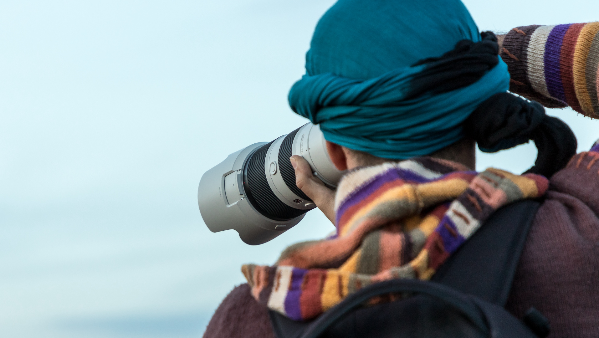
Please tell me how long the lens zoom ring at (264, 189) is. (Unit: m) Leave out the unit.

0.086

How far is the lens barrel from me, looking through this camera in m? Leave out the unit.

1.021

